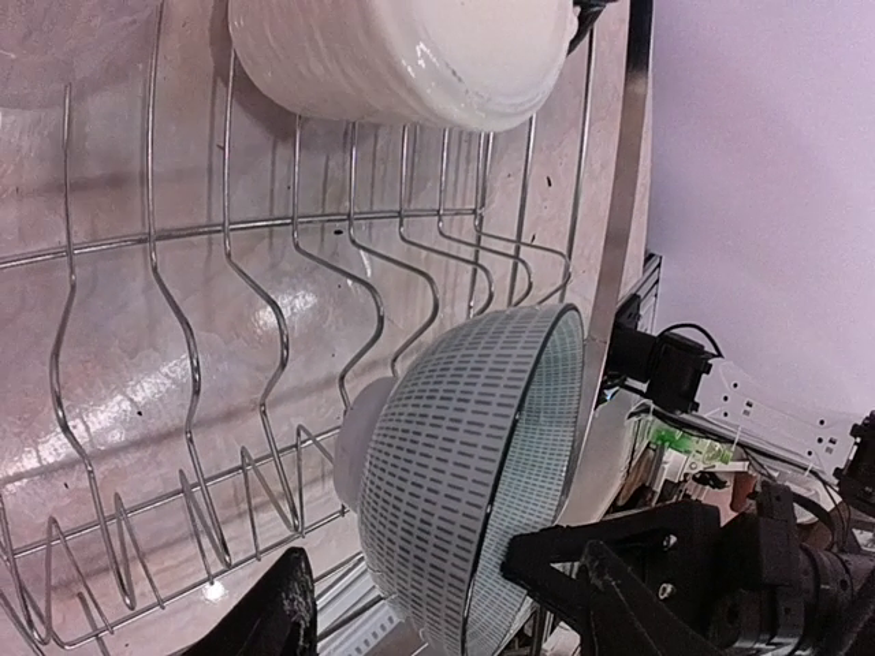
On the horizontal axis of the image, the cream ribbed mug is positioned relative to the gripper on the left.
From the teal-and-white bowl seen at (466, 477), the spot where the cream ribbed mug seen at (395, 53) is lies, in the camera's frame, 0.6 inches left, 3.8 inches up and 0.0 inches back.
